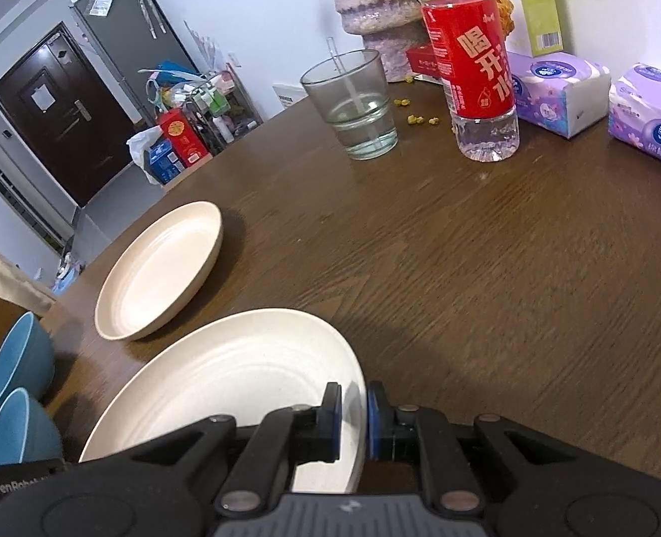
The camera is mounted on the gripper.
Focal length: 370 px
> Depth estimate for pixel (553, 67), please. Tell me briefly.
Roughly 276 millimetres from the viewpoint.
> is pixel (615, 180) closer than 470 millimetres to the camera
Yes
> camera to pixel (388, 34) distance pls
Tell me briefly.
Approximately 462 millimetres.
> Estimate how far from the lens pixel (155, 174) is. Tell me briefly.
That's 1720 millimetres.
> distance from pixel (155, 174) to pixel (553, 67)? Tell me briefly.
Just about 1842 millimetres.
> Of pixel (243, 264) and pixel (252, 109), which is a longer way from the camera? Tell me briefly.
pixel (252, 109)
